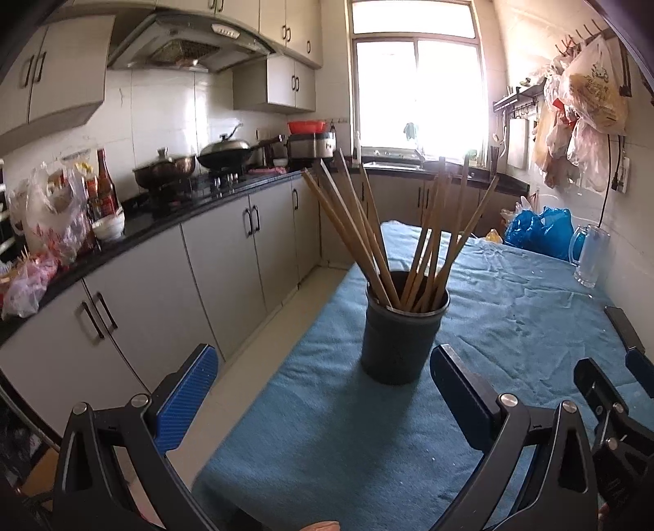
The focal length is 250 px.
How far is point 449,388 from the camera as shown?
84 mm

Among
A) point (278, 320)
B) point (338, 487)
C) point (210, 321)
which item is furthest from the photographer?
point (278, 320)

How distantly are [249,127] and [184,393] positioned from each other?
200.5 cm

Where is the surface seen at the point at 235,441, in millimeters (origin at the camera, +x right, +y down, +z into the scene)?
(-82, 156, 185)

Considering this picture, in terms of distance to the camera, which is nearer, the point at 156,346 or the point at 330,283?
the point at 156,346

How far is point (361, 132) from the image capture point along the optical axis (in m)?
1.984

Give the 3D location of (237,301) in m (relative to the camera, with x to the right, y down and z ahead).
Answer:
(-0.403, 0.129, 1.111)

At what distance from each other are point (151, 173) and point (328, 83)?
1.765m

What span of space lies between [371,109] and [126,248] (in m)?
2.124

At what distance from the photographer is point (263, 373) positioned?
1.089 metres

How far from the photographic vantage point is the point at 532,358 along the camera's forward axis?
0.245m

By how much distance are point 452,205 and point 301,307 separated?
1.153 m

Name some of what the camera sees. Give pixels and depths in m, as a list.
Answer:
- dark round holder [399, 336]: 0.211 m
- blue tablecloth [327, 441]: 0.189 m

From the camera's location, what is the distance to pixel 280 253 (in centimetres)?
140.7

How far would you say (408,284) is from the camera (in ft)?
0.828

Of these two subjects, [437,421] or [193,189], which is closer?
[437,421]

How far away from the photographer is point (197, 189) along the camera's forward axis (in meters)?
1.043

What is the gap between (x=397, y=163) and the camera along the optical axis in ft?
5.973
